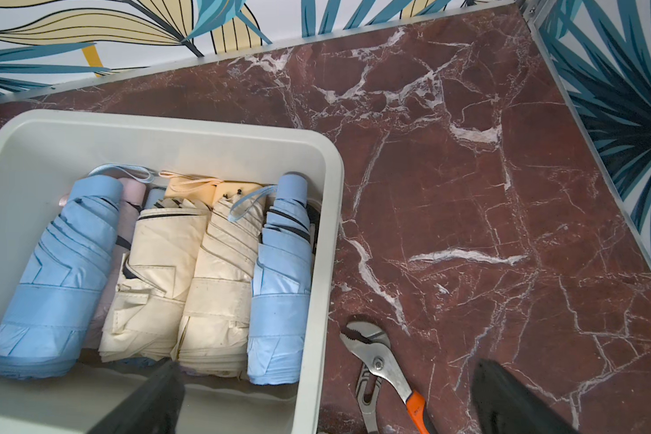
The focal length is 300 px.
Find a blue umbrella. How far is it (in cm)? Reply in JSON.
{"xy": [36, 341], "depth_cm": 22.9}
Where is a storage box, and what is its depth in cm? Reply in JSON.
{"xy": [246, 428], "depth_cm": 21.1}
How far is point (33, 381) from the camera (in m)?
0.240
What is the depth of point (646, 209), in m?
0.374
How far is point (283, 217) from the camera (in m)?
0.254
